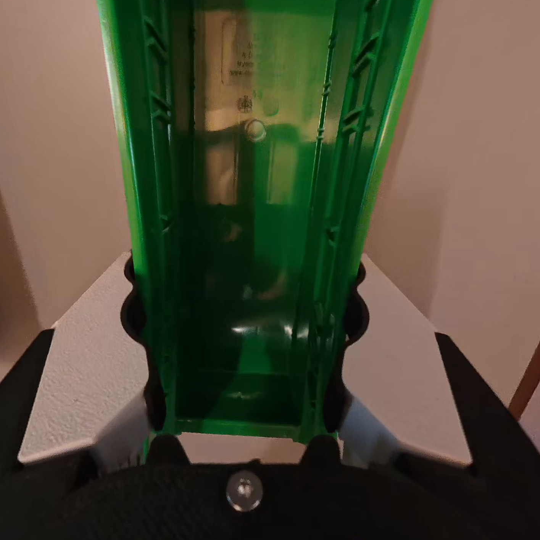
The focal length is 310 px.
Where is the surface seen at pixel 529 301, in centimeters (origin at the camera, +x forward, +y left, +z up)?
(26.2, -20.2, -2.5)

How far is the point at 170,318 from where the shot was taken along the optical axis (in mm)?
151

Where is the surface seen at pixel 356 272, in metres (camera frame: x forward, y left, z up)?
(0.120, -0.032, -0.001)

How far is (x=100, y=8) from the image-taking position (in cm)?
8.9

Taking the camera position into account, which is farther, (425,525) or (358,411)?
(358,411)

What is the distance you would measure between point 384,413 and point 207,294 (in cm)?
15.3

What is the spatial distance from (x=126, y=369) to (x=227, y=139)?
0.150 metres

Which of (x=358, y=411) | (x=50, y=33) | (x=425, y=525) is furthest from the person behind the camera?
(x=50, y=33)

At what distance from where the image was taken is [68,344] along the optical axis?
0.076 m

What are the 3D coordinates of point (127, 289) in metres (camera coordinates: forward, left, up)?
(0.098, 0.048, -0.007)

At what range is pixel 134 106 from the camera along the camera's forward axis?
104 millimetres

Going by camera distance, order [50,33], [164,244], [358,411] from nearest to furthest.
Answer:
[358,411] < [164,244] < [50,33]

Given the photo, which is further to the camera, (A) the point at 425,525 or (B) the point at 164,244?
(B) the point at 164,244

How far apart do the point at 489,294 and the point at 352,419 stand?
0.803ft

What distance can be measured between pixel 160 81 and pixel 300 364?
0.539 ft

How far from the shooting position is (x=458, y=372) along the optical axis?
0.257 ft

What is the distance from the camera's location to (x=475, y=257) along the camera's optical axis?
24.7cm

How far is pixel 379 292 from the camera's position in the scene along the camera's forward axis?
10.5 centimetres

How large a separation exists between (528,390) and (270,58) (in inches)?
13.75

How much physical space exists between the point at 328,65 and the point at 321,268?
0.111m

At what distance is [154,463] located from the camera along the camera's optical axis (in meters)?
0.054

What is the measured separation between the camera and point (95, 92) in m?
0.198
